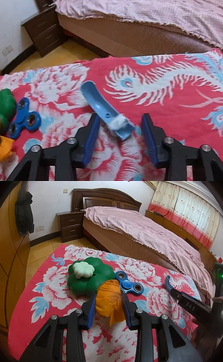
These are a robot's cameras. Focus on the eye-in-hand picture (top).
Depth to the spinner located at [25, 118], please. A rough figure will do. Say it as you would aloud.
=> Fifteen centimetres
Compared with the light blue curved scoop located at [104, 110], is the spot at [210, 7] farther from the camera?
=> Yep
What distance separates the spot at [70, 81] from the camera? A rough figure will do. Say it as you would aloud.
=> Eighteen centimetres
Is the spot at [35, 54] further away from the camera than the spot at [181, 22]?
=> Yep
what depth is the spot at [181, 124] at
A rough figure will do. Say it as you would aloud.
=> Eleven centimetres
Depth reading at the spot at [84, 5]? A rough figure will do. Say it as you would aloud.
=> Eighty-one centimetres
